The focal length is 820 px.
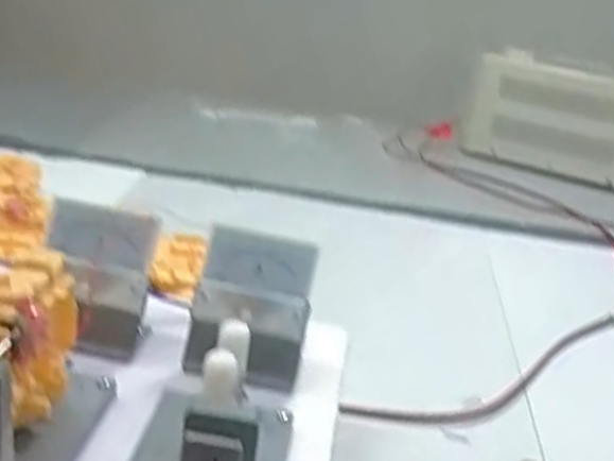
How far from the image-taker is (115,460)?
377mm

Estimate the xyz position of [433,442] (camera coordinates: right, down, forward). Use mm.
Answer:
(82, 137, 530)

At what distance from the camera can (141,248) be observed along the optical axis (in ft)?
1.476

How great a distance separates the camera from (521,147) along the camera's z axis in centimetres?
112.7

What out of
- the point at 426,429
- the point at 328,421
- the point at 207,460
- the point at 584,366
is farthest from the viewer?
the point at 584,366

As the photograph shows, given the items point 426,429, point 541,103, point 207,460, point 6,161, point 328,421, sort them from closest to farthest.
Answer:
point 207,460 → point 328,421 → point 426,429 → point 6,161 → point 541,103

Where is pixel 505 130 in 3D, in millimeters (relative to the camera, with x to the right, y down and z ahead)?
(271, -137, 1118)

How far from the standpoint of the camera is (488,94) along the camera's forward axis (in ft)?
3.628

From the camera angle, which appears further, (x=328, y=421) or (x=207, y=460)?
(x=328, y=421)

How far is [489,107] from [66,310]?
0.845m

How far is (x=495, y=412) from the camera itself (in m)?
0.576

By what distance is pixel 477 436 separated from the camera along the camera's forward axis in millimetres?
547

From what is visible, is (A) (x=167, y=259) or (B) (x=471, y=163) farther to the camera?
(B) (x=471, y=163)

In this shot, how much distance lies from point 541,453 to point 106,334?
29.8 centimetres

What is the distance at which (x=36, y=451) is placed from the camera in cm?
36.6

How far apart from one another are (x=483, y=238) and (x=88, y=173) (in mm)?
426

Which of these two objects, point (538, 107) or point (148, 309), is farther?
point (538, 107)

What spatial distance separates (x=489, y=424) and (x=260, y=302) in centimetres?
21.6

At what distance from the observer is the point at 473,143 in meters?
1.129

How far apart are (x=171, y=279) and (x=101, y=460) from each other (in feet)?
0.904

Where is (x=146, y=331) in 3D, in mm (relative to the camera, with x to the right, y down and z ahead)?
(-93, 59, 475)

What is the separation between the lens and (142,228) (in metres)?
0.449
